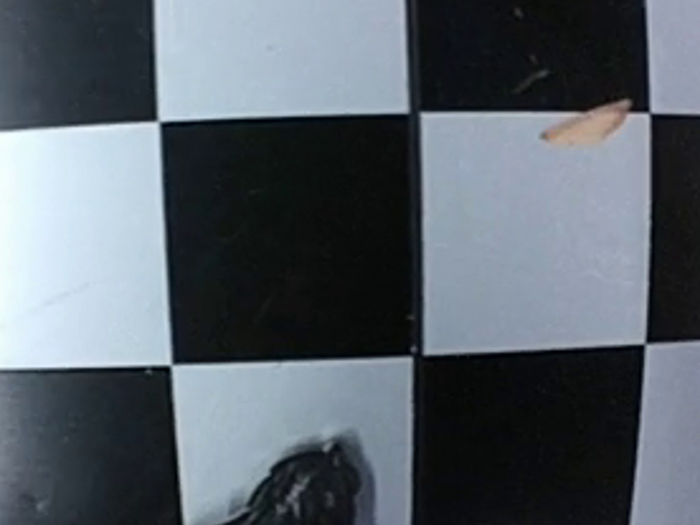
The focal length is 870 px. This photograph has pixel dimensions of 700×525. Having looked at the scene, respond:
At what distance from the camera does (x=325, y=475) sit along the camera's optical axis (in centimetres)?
11.0

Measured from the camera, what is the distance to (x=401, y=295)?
0.369 ft

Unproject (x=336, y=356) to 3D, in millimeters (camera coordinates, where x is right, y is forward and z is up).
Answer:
(-2, 113, -12)

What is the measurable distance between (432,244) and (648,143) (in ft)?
0.107

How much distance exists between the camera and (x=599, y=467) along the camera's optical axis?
0.119 meters

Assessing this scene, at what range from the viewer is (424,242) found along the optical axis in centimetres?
11.2

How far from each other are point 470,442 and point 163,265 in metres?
0.048

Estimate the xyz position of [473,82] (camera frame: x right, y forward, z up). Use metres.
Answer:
(0.016, 0.109, 0.023)

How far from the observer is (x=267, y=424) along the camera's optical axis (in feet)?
0.373

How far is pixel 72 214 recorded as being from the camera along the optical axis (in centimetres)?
10.7

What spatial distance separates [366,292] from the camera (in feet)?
0.368

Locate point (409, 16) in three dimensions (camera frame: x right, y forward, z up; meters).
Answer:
(0.008, 0.107, 0.031)

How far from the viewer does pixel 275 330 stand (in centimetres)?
11.2

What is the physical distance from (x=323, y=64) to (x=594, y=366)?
0.054 meters

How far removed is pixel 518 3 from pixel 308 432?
63 millimetres

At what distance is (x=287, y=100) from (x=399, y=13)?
0.059 feet

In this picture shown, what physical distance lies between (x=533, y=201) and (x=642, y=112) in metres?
0.020

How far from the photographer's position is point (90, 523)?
11.4 cm
